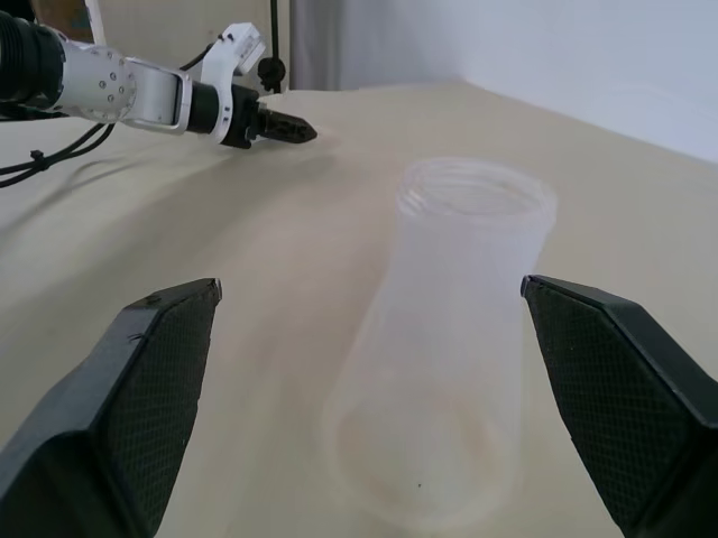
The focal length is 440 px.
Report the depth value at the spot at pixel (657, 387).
Depth: 2.4 in.
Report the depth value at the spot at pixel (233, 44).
Depth: 16.2 in.
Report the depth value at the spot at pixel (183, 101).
Depth: 15.3 in.
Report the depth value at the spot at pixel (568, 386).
Depth: 3.3 in.
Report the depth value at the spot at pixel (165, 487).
Depth: 2.8 in.
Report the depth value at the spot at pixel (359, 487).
Depth: 7.0 in.
